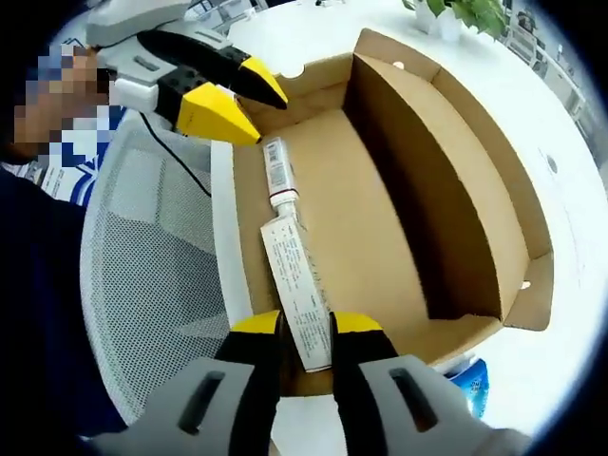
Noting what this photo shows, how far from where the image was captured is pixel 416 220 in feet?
0.573

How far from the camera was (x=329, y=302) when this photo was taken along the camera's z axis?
0.183 m

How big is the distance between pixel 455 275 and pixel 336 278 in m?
0.111

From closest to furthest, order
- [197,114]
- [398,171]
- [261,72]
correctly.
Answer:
[197,114], [261,72], [398,171]

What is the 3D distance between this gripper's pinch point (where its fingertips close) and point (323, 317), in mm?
8

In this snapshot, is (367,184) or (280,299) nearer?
(280,299)

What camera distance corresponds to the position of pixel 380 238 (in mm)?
188

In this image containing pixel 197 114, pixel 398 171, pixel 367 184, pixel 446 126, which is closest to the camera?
pixel 197 114

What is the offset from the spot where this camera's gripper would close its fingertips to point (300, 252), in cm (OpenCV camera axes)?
(-1.4, -3.6, 1.4)

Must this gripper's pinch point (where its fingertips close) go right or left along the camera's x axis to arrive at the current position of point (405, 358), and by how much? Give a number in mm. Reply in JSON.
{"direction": "right", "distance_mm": 24}

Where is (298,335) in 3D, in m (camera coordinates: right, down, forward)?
(-0.004, 0.077, 0.123)

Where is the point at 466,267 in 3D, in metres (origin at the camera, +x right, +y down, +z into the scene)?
(0.118, 0.031, 0.108)

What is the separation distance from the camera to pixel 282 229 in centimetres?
15.0

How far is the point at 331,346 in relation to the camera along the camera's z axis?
0.114m

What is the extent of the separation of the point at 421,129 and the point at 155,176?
31.6cm

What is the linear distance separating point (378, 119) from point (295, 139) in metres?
0.112

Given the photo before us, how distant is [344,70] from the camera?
0.185 meters

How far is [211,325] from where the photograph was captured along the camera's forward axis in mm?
208

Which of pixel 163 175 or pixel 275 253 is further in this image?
pixel 163 175

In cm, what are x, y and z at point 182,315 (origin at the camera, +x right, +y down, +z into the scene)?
(-14.4, 10.8, 18.7)

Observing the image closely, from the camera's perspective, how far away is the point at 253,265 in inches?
5.14

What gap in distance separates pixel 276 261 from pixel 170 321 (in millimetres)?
161

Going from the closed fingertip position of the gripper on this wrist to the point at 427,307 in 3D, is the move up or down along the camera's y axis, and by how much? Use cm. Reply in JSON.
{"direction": "down", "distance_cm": 2.4}

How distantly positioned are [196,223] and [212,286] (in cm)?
9.1

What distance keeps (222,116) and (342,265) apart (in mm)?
162

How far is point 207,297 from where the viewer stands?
223mm

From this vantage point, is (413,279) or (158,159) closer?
(413,279)
